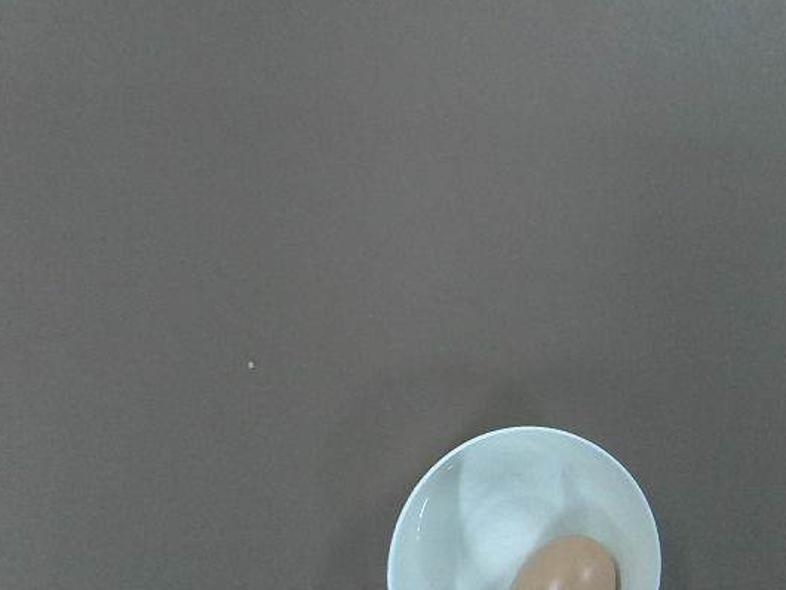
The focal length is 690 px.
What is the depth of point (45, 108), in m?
0.32
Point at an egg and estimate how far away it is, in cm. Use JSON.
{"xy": [565, 584], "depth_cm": 31.1}
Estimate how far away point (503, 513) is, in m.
0.34
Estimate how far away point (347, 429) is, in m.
0.33
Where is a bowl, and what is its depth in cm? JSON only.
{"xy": [519, 488], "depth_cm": 34.0}
